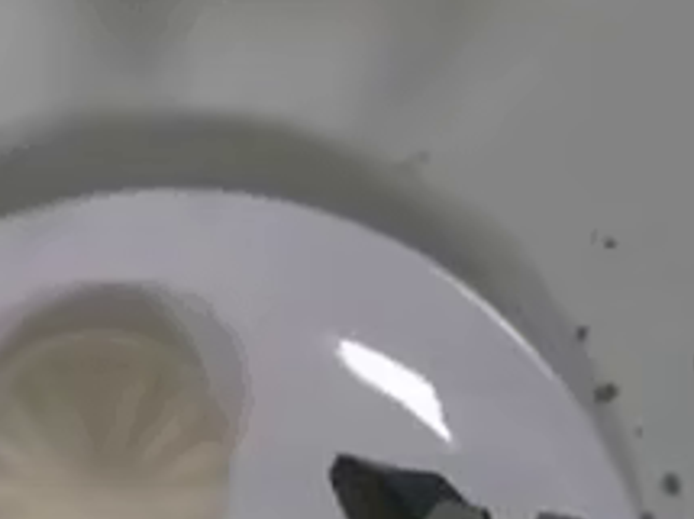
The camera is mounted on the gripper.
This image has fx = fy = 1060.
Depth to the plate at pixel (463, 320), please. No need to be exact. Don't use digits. thirty-four centimetres
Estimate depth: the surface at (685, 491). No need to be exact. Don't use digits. forty centimetres
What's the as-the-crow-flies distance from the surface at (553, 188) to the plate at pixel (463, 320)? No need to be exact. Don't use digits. seven centimetres
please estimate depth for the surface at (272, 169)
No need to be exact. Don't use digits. thirty-four centimetres
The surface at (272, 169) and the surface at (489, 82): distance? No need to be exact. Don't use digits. eight centimetres
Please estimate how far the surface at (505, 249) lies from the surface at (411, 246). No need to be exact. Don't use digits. three centimetres
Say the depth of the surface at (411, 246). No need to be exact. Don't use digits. thirty-six centimetres
